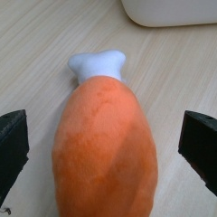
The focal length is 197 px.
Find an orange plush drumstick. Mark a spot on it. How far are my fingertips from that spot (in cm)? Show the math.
Where the fingertips would meet: pixel (103, 121), depth ≈ 11.4 cm
Orange plush drumstick: pixel (105, 148), depth ≈ 12.4 cm
Forward = object depth − fingertip depth = 12.4 − 11.4 = 1.0 cm
Right of the fingertips ≈ 0.2 cm
Down from the fingertips ≈ 1.8 cm
Total distance = √(forward² + right² + down²) = √(1.0² + 0.2² + 1.8²) = 2.1 cm
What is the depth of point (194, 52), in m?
0.224
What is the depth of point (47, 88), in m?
0.199
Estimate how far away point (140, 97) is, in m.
0.198
